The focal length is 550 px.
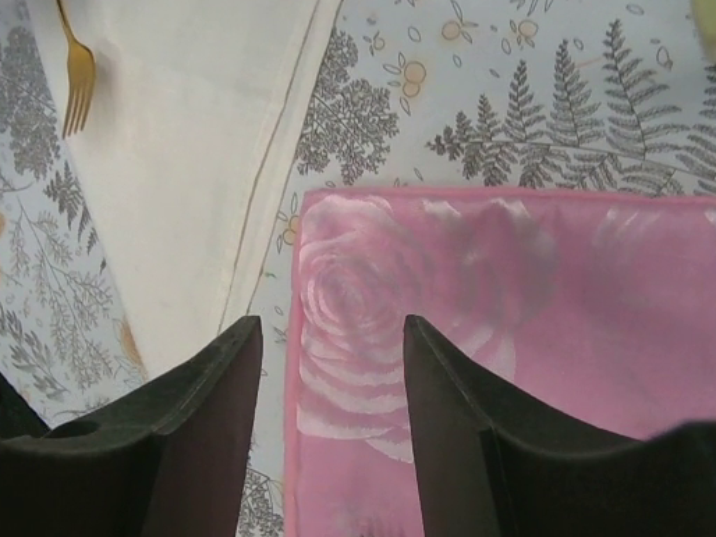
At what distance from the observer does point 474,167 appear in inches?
9.69

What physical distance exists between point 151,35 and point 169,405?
1.015 ft

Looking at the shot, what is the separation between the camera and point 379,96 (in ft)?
0.867

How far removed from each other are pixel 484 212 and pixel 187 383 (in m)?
0.161

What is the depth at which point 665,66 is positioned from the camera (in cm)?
21.2

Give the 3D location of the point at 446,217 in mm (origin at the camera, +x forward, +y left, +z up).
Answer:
(232, -37, 21)

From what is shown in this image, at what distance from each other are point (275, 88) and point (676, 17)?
7.24 inches

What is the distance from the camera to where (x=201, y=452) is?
84mm

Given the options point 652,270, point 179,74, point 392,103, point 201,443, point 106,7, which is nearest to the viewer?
point 201,443

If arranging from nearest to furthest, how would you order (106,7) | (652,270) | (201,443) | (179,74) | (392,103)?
(201,443), (652,270), (392,103), (179,74), (106,7)

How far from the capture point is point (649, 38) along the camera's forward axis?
8.41 inches

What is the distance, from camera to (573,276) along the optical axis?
0.710 ft

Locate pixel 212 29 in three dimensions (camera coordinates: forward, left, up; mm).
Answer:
(306, 83, 137)

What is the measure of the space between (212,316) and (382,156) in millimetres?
137

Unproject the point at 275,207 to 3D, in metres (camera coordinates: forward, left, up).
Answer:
(0.293, 0.045, 0.033)

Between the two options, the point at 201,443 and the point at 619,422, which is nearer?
the point at 201,443

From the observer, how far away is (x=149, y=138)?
1.089 ft

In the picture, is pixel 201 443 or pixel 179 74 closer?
pixel 201 443

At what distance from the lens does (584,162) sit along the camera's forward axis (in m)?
0.226

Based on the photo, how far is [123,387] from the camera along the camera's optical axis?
352 mm

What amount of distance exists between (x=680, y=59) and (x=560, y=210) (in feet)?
0.239

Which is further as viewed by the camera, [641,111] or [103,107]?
[103,107]
